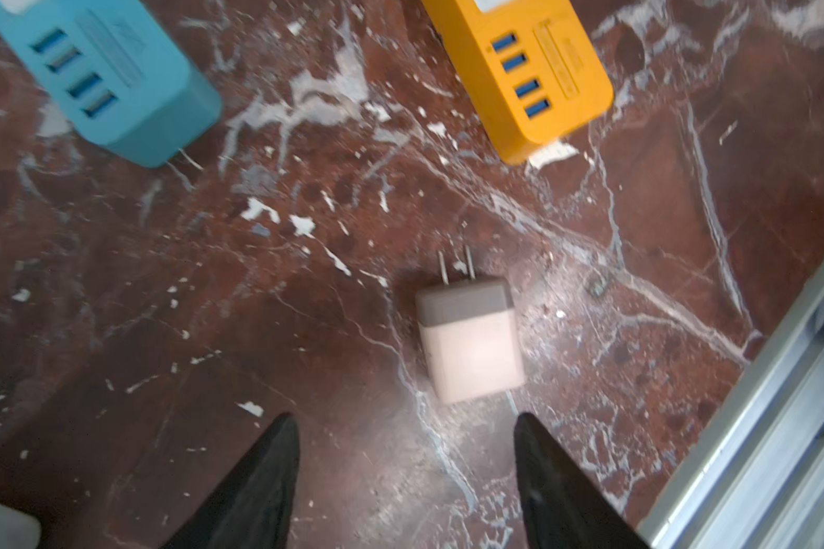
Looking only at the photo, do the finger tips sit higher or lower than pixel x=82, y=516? Higher
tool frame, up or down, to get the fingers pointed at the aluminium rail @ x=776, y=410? Down
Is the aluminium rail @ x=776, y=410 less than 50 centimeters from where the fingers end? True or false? True
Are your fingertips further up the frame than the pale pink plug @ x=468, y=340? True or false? False
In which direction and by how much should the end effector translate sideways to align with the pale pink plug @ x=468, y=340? 2.6 centimeters to the right
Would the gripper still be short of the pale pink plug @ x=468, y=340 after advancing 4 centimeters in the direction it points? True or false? True
